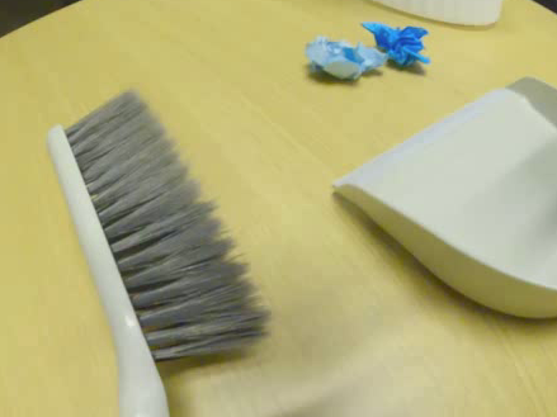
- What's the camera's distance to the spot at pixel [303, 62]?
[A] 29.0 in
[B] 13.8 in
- [B] 13.8 in
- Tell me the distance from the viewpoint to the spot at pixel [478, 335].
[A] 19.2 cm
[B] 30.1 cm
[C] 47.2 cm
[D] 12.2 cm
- [A] 19.2 cm
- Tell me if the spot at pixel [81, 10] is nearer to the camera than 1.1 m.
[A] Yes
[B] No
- [A] Yes
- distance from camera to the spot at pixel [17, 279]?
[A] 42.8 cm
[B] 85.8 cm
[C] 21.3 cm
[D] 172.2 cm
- [C] 21.3 cm
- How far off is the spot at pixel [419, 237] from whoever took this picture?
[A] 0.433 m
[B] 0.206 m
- [B] 0.206 m
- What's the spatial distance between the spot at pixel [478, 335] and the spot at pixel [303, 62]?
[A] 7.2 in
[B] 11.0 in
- [B] 11.0 in
